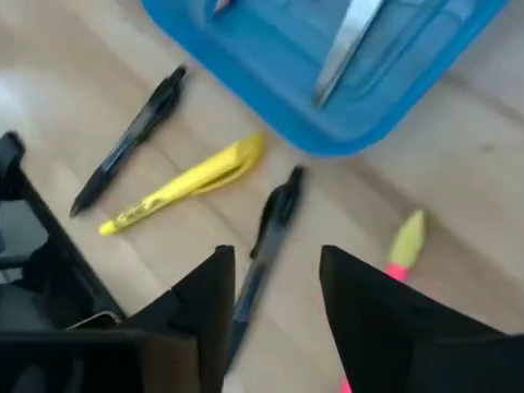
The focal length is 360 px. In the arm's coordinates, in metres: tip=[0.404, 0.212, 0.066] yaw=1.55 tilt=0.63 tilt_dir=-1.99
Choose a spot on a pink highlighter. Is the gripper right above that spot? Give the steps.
Pink highlighter: pixel (409, 239)
Where the gripper would land: (349, 220)
Offset right in the image ≈ 0.027 m
Offset up in the image ≈ -0.005 m
Image right, in the arm's axes = (cos(yaw), sin(yaw)) = (cos(1.55), sin(1.55)) = (0.021, 1.000)
Image up, in the arm's axes = (-sin(yaw), cos(yaw)) = (-1.000, 0.021)
Move = offset right · image right + offset up · image up = 0.027 · (0.021, 1.000) + (-0.005) · (-1.000, 0.021) = (0.006, 0.027) m
New position = tip + move = (0.404, 0.212) + (0.006, 0.027) = (0.410, 0.239) m
Length of the move = √(0.006² + 0.027²) = 0.028 m
Lined up (within 0.02 m)? 0.028 ≥ 0.02, so no
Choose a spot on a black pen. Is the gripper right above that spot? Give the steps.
Black pen: pixel (159, 107)
Where the gripper would land: (349, 220)
Offset right in the image ≈ -0.118 m
Offset up in the image ≈ 0.059 m
Image right, in the arm's axes = (cos(yaw), sin(yaw)) = (cos(1.55), sin(1.55)) = (0.021, 1.000)
Image up, in the arm's axes = (-sin(yaw), cos(yaw)) = (-1.000, 0.021)
Move = offset right · image right + offset up · image up = -0.118 · (0.021, 1.000) + 0.059 · (-1.000, 0.021) = (-0.061, -0.117) m
New position = tip + move = (0.404, 0.212) + (-0.061, -0.117) = (0.343, 0.095) m
Length of the move = √((-0.061)² + (-0.117)²) = 0.132 m
Lined up (within 0.02 m)? 0.132 ≥ 0.02, so no
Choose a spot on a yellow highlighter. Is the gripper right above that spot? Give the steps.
Yellow highlighter: pixel (223, 168)
Where the gripper would land: (349, 220)
Offset right in the image ≈ -0.067 m
Offset up in the image ≈ 0.023 m
Image right, in the arm's axes = (cos(yaw), sin(yaw)) = (cos(1.55), sin(1.55)) = (0.021, 1.000)
Image up, in the arm's axes = (-sin(yaw), cos(yaw)) = (-1.000, 0.021)
Move = offset right · image right + offset up · image up = -0.067 · (0.021, 1.000) + 0.023 · (-1.000, 0.021) = (-0.024, -0.067) m
New position = tip + move = (0.404, 0.212) + (-0.024, -0.067) = (0.380, 0.145) m
Length of the move = √((-0.024)² + (-0.067)²) = 0.071 m
Lined up (within 0.02 m)? 0.071 ≥ 0.02, so no
